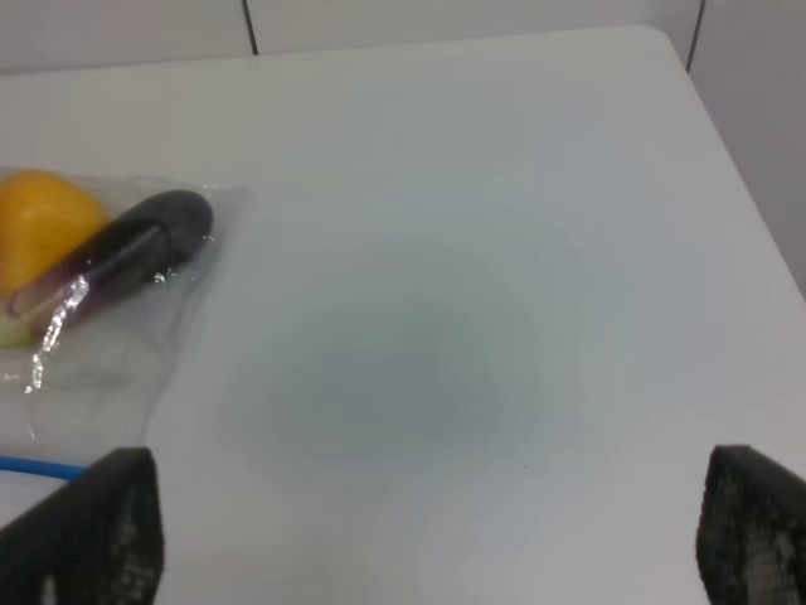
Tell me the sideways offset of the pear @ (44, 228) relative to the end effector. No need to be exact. Left 21 cm
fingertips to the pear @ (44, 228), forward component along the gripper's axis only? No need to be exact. 36 cm
